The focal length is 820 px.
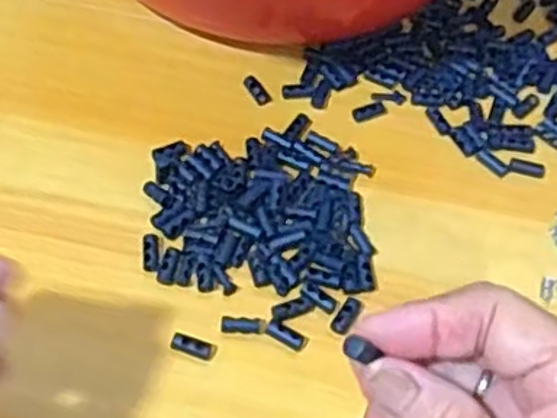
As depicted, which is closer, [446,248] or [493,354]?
[493,354]

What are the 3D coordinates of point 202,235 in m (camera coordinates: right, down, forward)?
(-0.038, 0.014, 0.415)

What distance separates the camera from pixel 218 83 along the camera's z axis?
473 millimetres

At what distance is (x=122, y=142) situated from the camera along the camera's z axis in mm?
444

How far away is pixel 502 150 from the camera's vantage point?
1.538 feet

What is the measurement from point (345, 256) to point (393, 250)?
0.093ft

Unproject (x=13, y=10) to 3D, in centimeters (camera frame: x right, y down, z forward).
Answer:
(-16.1, -12.0, 49.1)

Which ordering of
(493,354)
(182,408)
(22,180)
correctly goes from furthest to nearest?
(22,180), (182,408), (493,354)

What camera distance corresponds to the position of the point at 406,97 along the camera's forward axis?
0.484m

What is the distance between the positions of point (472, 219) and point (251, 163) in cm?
12.2

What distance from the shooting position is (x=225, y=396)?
1.236 feet

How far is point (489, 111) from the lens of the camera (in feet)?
1.590

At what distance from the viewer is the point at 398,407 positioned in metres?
0.276

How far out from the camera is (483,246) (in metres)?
0.436

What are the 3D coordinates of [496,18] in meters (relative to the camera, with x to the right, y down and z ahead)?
(0.141, -0.123, 0.531)

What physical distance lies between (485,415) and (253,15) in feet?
0.924

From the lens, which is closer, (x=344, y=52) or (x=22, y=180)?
(x=22, y=180)

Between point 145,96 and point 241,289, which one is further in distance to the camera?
point 145,96

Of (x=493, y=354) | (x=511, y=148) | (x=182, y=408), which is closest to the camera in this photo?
(x=493, y=354)

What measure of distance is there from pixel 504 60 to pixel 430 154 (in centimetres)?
9.0

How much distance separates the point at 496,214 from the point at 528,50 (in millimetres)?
127

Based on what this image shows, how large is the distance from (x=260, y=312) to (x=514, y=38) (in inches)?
9.97

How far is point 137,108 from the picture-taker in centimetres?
45.7
